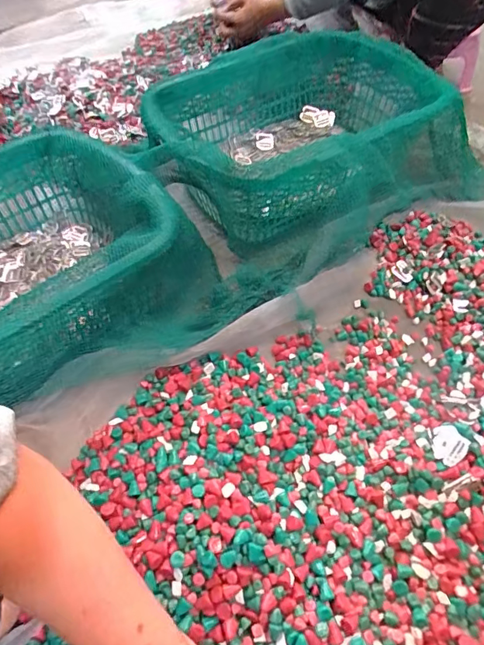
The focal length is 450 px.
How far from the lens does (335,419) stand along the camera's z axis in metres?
0.550

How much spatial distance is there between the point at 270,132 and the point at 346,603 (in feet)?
2.700

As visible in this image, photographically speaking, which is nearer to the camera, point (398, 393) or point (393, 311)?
point (398, 393)

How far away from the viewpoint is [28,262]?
27.94 inches

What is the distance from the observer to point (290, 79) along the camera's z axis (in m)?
0.954

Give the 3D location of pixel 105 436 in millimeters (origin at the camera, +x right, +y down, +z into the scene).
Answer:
(-167, 139, 554)

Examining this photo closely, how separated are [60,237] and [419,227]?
1.978 ft

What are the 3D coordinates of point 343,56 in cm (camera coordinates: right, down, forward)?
(21.1, -55.3, 94.0)

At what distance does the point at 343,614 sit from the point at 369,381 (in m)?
0.271

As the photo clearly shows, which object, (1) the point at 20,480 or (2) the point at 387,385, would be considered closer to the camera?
(1) the point at 20,480

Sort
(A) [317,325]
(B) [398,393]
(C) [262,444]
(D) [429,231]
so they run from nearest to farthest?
(C) [262,444] → (B) [398,393] → (A) [317,325] → (D) [429,231]

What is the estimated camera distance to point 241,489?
0.486 m

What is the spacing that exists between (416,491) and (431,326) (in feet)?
0.826

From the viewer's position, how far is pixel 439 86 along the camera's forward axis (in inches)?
29.15

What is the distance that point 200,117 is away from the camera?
0.884m

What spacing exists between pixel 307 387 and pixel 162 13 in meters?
1.724

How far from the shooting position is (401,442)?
52.9 cm

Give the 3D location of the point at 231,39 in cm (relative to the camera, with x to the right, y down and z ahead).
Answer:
(-2.7, -75.4, 120.4)

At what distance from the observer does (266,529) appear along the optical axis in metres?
0.451

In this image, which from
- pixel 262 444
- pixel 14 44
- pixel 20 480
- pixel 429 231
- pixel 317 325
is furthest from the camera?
pixel 14 44

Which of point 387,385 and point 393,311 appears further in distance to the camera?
point 393,311

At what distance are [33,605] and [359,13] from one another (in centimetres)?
161.4

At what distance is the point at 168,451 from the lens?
517mm
